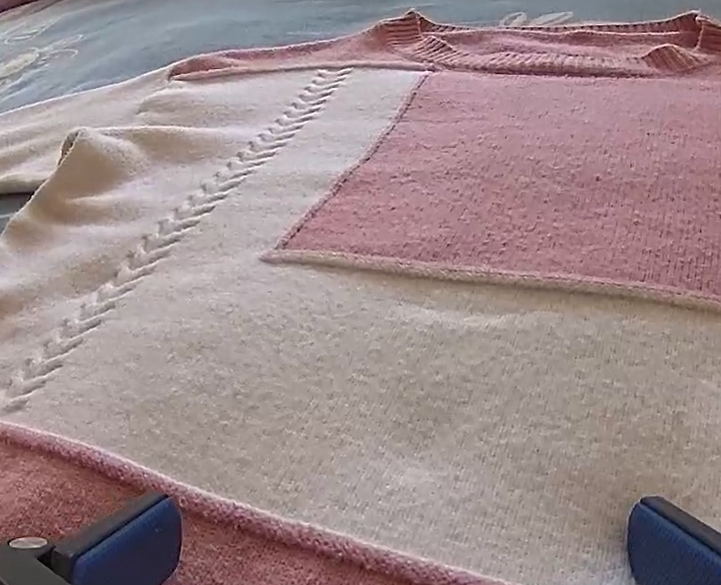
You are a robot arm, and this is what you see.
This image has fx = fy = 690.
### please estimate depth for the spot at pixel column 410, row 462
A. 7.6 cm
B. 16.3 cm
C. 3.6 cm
B

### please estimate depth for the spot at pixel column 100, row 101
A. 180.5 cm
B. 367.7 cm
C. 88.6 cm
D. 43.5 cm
D

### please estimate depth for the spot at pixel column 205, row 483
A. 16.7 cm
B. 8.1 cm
A

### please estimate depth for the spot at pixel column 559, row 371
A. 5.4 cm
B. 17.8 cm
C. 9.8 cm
B

